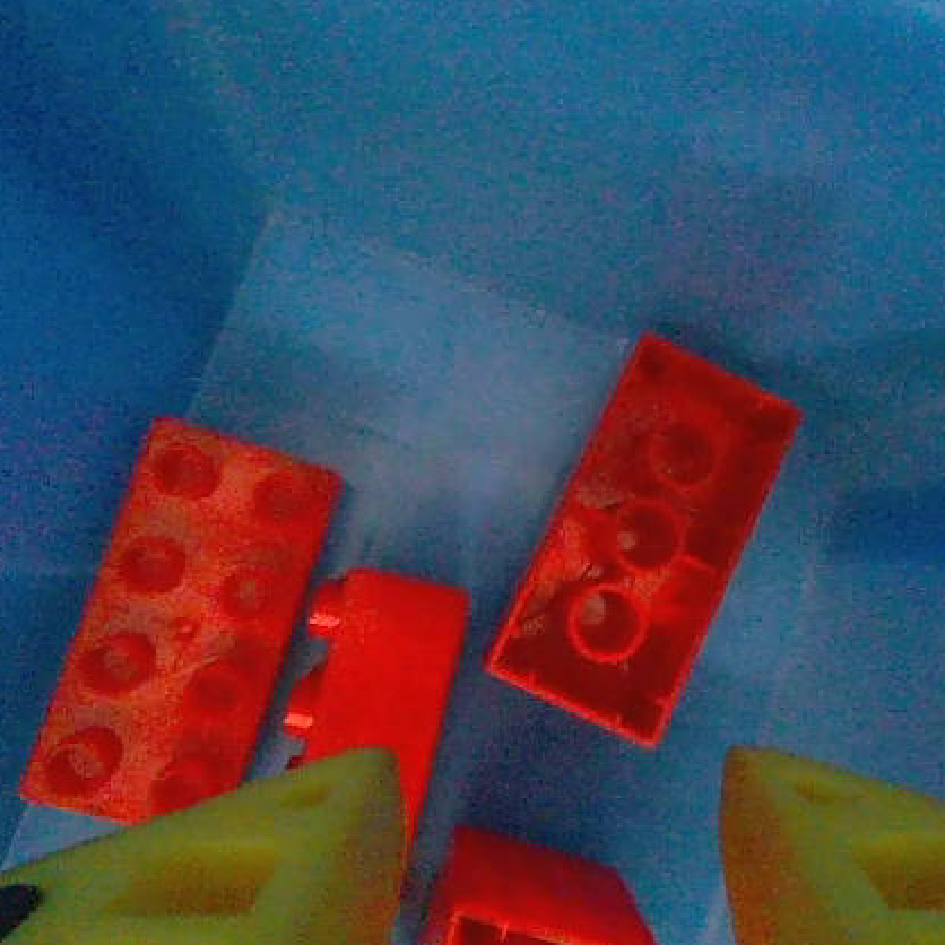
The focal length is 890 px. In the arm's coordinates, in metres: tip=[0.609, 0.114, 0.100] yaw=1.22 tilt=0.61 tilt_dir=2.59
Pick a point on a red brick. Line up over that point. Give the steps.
Red brick: pixel (534, 932)
Where the gripper would land: (506, 703)
Offset right in the image: about 0.000 m
Offset up in the image: about -0.027 m
Image right, in the arm's axes = (cos(yaw), sin(yaw)) = (cos(1.22), sin(1.22)) = (0.344, 0.939)
Image up, in the arm's axes = (-sin(yaw), cos(yaw)) = (-0.939, 0.344)
Move = offset right * image right + offset up * image up = 0.000 * (0.344, 0.939) + (-0.027) * (-0.939, 0.344) = (0.025, -0.009) m
New position = tip + move = (0.609, 0.114) + (0.025, -0.009) = (0.634, 0.105) m
Length of the move = sqrt(0.025^2 + (-0.009)^2) = 0.027 m
Already lined up (within 0.02 m)? 0.027 >= 0.02, so no
